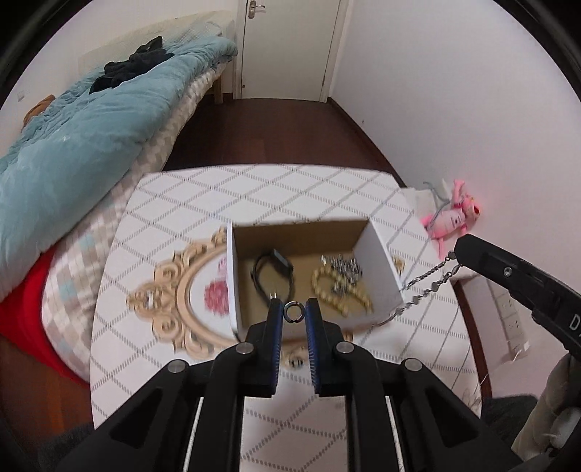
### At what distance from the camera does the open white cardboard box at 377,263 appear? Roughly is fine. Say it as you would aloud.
Ten inches.

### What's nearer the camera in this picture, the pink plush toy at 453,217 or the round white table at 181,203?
The round white table.

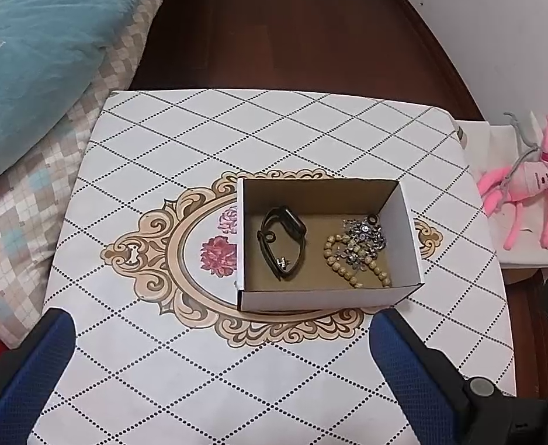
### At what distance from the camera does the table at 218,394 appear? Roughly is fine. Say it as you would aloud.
Thirteen inches.

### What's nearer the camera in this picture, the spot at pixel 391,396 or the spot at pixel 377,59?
The spot at pixel 391,396.

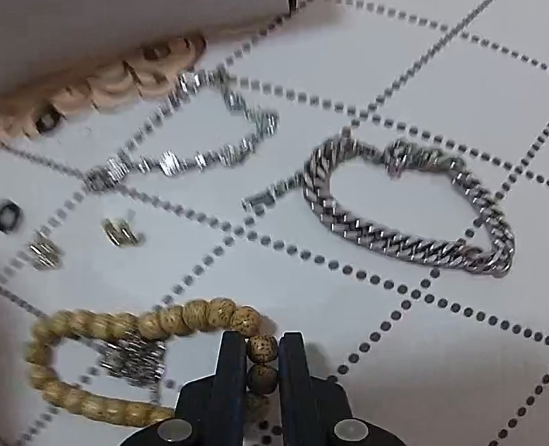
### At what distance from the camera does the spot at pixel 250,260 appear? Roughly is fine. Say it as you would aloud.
Six inches.

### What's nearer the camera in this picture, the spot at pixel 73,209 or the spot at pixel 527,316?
The spot at pixel 527,316.

